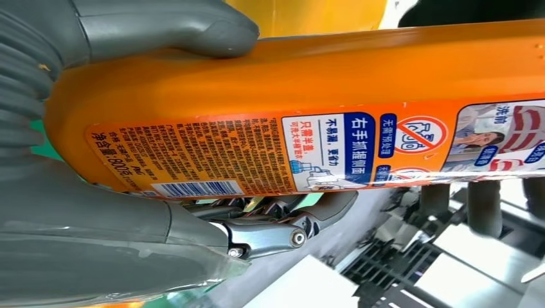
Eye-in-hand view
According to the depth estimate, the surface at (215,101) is ten centimetres from the camera.
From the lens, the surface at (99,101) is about ten centimetres away.
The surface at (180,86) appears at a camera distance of ten centimetres.
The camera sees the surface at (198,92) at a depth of ten centimetres.
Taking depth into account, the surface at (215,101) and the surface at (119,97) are three centimetres apart.
